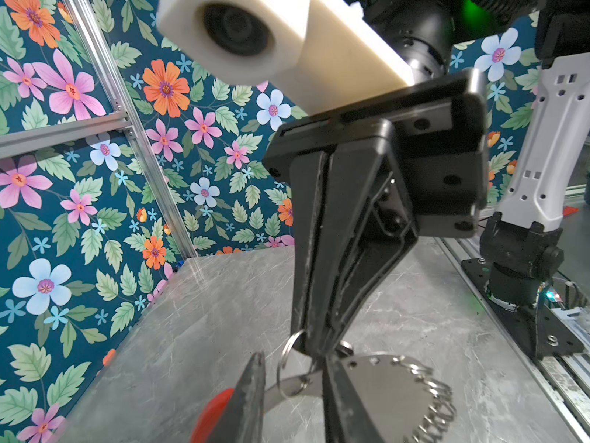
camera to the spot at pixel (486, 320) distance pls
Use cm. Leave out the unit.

40.8

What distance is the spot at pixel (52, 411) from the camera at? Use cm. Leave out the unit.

41.5

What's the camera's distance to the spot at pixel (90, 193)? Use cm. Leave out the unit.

54.0

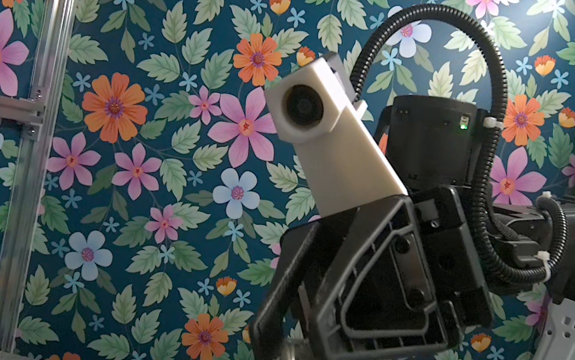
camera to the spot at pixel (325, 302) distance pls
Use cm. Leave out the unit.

13.2

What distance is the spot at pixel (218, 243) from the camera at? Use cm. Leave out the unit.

71.0

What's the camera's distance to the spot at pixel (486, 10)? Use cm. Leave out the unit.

68.8

